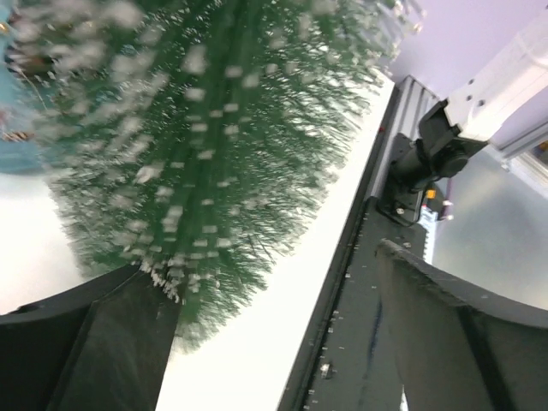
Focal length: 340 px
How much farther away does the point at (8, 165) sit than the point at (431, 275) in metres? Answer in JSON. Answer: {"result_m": 0.160}
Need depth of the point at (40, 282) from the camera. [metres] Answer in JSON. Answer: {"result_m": 0.293}
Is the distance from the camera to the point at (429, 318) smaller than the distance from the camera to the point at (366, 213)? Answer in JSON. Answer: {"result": true}
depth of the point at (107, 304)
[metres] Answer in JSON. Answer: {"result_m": 0.082}
